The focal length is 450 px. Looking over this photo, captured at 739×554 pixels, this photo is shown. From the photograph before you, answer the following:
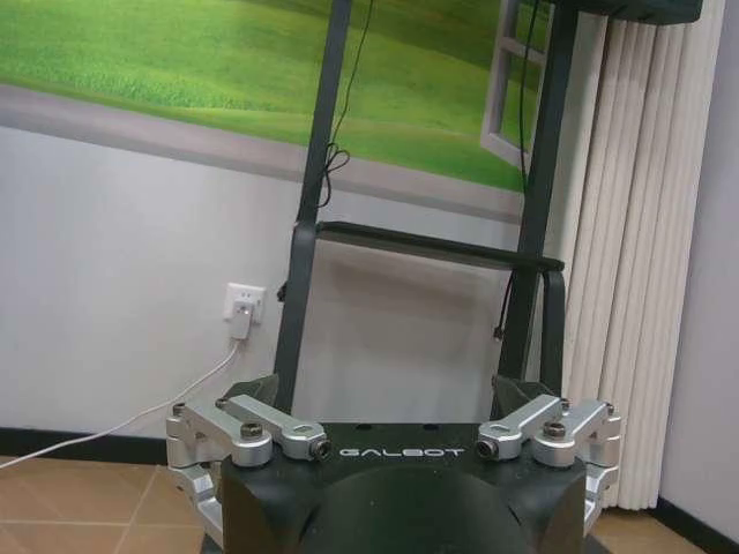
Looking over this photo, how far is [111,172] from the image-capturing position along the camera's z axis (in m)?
0.96

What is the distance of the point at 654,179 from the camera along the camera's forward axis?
1.08 metres

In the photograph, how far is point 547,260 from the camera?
853 mm

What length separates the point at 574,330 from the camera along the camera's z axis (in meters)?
1.05

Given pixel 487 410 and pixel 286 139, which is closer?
pixel 286 139

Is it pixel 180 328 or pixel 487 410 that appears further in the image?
pixel 487 410

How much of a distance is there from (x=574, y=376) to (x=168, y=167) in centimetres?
103.6

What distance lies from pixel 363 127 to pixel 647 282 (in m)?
0.78

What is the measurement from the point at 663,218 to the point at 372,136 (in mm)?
731

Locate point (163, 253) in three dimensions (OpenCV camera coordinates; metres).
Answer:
(-0.440, -0.060, 0.990)

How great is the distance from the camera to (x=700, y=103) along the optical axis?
1096 millimetres

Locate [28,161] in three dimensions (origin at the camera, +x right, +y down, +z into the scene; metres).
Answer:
(-0.691, -0.247, 0.924)

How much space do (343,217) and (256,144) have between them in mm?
255

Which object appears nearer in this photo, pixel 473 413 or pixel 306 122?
pixel 306 122

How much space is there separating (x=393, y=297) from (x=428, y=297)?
0.303 feet

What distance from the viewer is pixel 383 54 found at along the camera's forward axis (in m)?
1.07

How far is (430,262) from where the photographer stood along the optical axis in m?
1.12

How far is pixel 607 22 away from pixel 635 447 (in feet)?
3.35

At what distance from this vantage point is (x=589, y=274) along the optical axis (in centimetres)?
105.4

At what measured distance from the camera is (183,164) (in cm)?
98.9

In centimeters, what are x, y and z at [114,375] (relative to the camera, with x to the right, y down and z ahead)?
(-54.3, 20.7, 98.0)
